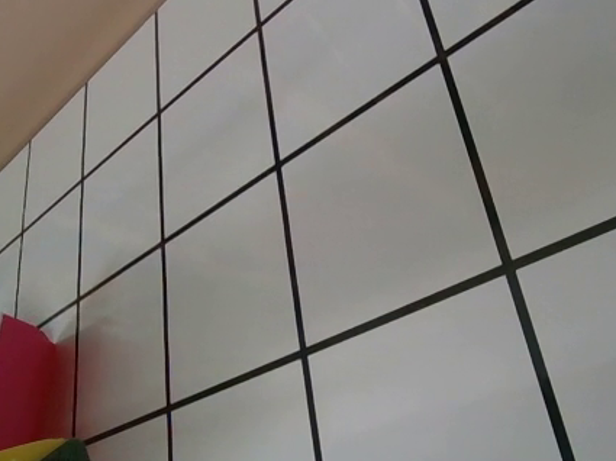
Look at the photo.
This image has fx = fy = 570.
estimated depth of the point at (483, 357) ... 194 millimetres
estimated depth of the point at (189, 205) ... 346 millimetres
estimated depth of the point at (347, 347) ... 236 millimetres
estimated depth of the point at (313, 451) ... 233 millimetres
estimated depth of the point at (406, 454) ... 203 millimetres
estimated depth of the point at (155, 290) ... 346 millimetres
